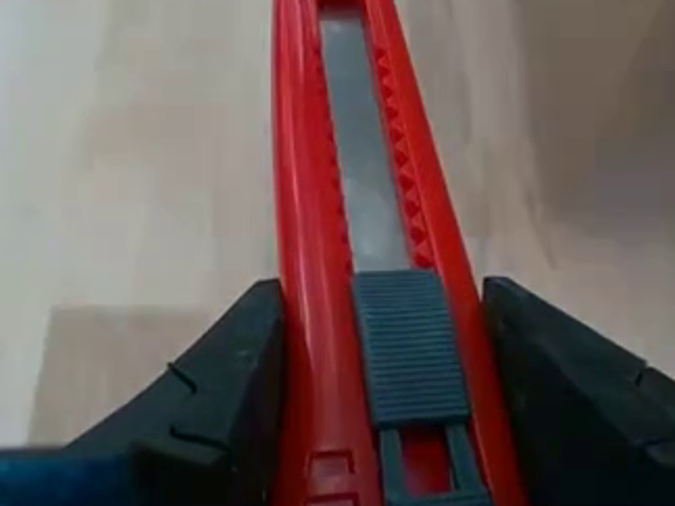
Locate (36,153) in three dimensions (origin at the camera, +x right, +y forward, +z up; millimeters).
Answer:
(-95, 209, 32)

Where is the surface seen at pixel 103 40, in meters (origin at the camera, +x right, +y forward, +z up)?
(-0.082, 0.230, 0.074)

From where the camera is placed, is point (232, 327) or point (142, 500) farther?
point (232, 327)

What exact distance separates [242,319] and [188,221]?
0.116m

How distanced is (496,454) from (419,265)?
0.095 feet

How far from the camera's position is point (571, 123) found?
0.726 feet

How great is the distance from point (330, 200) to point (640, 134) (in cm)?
15.6

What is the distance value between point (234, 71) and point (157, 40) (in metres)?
0.031

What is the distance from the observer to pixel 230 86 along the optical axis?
0.223 metres

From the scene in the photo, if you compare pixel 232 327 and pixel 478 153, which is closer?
pixel 232 327

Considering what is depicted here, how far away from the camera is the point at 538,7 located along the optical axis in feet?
0.793

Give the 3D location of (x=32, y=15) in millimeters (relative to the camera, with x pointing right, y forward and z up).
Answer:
(-109, 233, 85)

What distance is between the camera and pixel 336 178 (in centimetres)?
10.9

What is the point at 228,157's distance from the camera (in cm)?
21.1

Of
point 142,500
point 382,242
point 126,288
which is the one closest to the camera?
point 142,500

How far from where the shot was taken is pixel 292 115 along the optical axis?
0.117 m

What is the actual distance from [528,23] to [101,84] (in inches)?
5.93

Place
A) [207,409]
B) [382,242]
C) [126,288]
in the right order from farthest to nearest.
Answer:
1. [126,288]
2. [382,242]
3. [207,409]

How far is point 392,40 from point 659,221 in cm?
12.0

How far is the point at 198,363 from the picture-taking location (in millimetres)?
77

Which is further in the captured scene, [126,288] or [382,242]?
[126,288]

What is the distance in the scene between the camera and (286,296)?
3.82 inches

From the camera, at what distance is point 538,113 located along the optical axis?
0.729 ft
